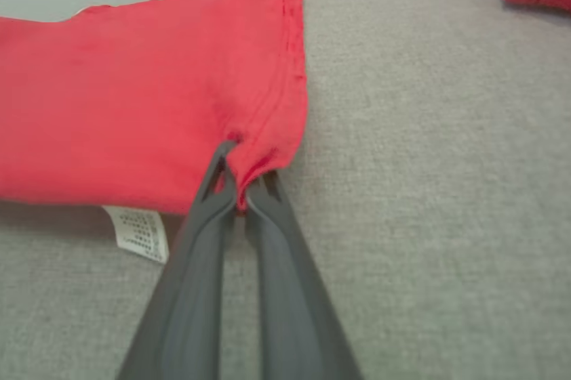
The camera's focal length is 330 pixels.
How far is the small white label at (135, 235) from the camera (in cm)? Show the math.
True size ≈ 1.7 cm
Edges: (133, 252), (139, 209)
Size in pixels = sqrt((139 - 133)^2 + (252 - 209)^2) = 43 px
Distance = focal length * true size / size in pixels = 330 * 1.7 / 43 = 13.0 cm
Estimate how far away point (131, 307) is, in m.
0.120
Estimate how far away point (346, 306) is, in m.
0.108
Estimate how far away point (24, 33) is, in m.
0.268
